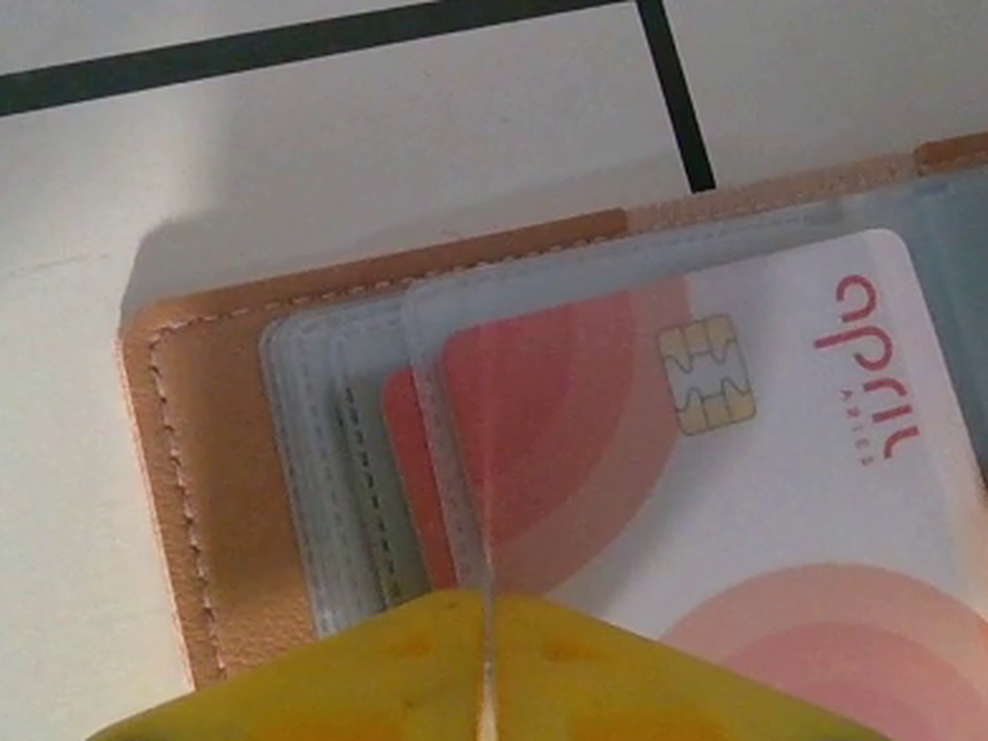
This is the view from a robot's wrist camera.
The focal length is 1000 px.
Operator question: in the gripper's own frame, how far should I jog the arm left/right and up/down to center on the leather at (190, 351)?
2.9 cm left and 2.2 cm up
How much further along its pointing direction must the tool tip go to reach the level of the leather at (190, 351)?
about 1.6 cm
